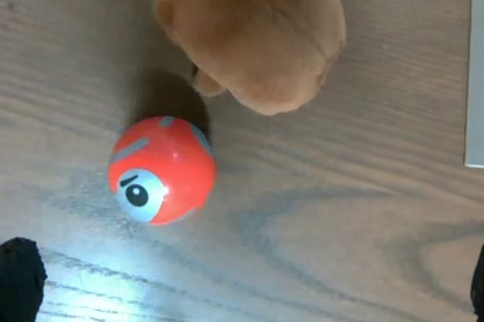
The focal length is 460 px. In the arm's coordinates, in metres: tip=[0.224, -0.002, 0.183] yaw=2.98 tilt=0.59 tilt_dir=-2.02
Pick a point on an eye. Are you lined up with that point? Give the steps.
Eye: at (139, 193)
Going straight down, the gripper lands at: (195, 197)
Offset right in the picture ≈ -0.028 m
Offset up in the picture ≈ 0.003 m
Picture right, in the arm's axes = (cos(yaw), sin(yaw)) = (cos(2.98), sin(2.98)) = (-0.987, 0.161)
Picture up, in the arm's axes = (-sin(yaw), cos(yaw)) = (-0.161, -0.987)
Move = offset right · picture right + offset up · picture up = -0.028 · (-0.987, 0.161) + 0.003 · (-0.161, -0.987) = (0.027, -0.007) m
Goal = tip + move = (0.224, -0.002) + (0.027, -0.007) = (0.251, -0.009) m
Distance to move = √(0.027² + (-0.007)²) = 0.028 m
Lined up (within 0.02 m)? 0.028 ≥ 0.02, so no
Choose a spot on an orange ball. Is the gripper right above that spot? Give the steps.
Orange ball: at (161, 173)
Going straight down, the gripper lands at: (195, 197)
Offset right in the picture ≈ -0.017 m
Offset up in the picture ≈ 0.012 m
Picture right, in the arm's axes = (cos(yaw), sin(yaw)) = (cos(2.98), sin(2.98)) = (-0.987, 0.161)
Picture up, in the arm's axes = (-sin(yaw), cos(yaw)) = (-0.161, -0.987)
Move = offset right · picture right + offset up · picture up = -0.017 · (-0.987, 0.161) + 0.012 · (-0.161, -0.987) = (0.015, -0.015) m
Goal = tip + move = (0.224, -0.002) + (0.015, -0.015) = (0.239, -0.017) m
Distance to move = √(0.015² + (-0.015)²) = 0.021 m
Lined up (within 0.02 m)? 0.021 ≥ 0.02, so no
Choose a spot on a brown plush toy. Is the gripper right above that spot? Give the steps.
Brown plush toy: at (249, 4)
Going straight down, the gripper lands at: (195, 197)
Offset right in the picture ≈ 0.022 m
Offset up in the picture ≈ 0.095 m
Picture right, in the arm's axes = (cos(yaw), sin(yaw)) = (cos(2.98), sin(2.98)) = (-0.987, 0.161)
Picture up, in the arm's axes = (-sin(yaw), cos(yaw)) = (-0.161, -0.987)
Move = offset right · picture right + offset up · picture up = 0.022 · (-0.987, 0.161) + 0.095 · (-0.161, -0.987) = (-0.037, -0.090) m
Goal = tip + move = (0.224, -0.002) + (-0.037, -0.090) = (0.187, -0.092) m
Distance to move = √((-0.037)² + (-0.090)²) = 0.097 m
Lined up (within 0.02 m)? 0.097 ≥ 0.02, so no
